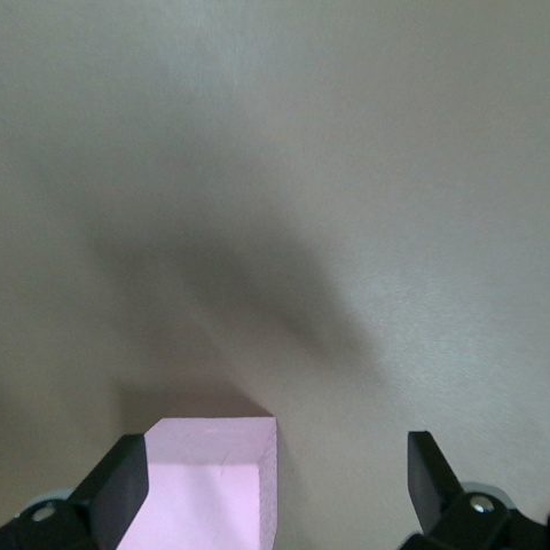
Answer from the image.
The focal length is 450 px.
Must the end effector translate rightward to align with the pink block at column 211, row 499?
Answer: Nope
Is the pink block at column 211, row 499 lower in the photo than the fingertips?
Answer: Yep
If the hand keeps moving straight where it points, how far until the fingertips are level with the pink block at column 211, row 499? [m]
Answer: Around 0.009 metres
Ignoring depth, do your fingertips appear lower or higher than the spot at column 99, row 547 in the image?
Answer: Higher
